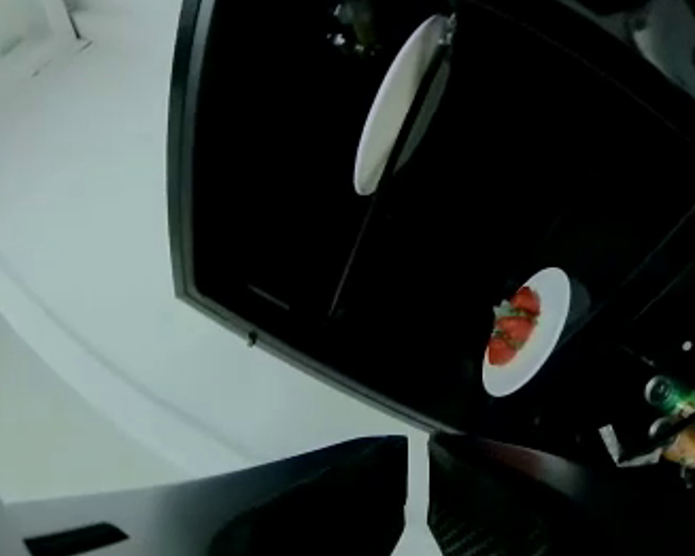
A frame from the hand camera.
1. Is it the surface at (230, 491) or the door shelf near (681, 421) that's closer to the camera?
surface at (230, 491)
2. distance camera the surface at (258, 448)
Report lengths in cm. Round it.
67
3. Out of the surface at (545, 39) and the surface at (438, 39), which is closer in?
surface at (545, 39)
4. What is the distance between the camera and the surface at (194, 281)? Report lengths in cm. Round it.
34
5. Report the depth difference of the surface at (489, 355) with respect to the surface at (209, 11). Report lengths in cm. Round it.
15
6. How far from the surface at (194, 281) is the door shelf near (681, 421)? Report lengths in cm. Round it.
59
7. Next, the distance between the surface at (438, 39) and the surface at (545, 39). Report lengths in cm. Round it.
6
